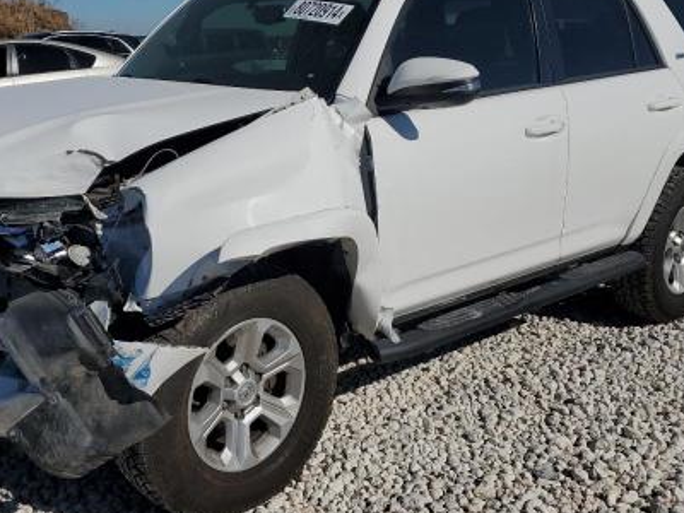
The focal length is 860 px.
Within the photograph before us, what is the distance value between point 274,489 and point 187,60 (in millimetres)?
2105

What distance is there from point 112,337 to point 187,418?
0.37m

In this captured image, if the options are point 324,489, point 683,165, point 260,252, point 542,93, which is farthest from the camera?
point 683,165

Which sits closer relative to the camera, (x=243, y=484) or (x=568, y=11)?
(x=243, y=484)

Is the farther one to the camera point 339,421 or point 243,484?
point 339,421

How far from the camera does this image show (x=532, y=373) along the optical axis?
4384 millimetres

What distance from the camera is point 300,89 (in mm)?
3449

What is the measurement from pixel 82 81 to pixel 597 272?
2712mm

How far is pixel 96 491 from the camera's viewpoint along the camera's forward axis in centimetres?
331

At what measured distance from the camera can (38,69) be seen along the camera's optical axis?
10.8m

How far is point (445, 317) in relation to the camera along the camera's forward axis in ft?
12.1

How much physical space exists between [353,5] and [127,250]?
62.5 inches

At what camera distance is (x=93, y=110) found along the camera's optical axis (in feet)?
10.5

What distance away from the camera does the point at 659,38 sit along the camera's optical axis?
4.72 meters

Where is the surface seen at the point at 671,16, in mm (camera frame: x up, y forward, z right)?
(1350, 4859, 1843)

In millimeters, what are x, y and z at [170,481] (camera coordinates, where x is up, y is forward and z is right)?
(-737, 2820, -566)

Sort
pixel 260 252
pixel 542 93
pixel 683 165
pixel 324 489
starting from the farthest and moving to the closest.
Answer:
pixel 683 165 → pixel 542 93 → pixel 324 489 → pixel 260 252

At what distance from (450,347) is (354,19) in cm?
193

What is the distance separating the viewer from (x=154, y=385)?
8.48ft

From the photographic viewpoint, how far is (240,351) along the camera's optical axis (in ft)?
9.80

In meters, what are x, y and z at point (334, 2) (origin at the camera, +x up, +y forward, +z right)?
(1.11, 3.71, -0.03)

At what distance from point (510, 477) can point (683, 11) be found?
307 cm

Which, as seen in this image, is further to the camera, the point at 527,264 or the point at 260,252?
the point at 527,264
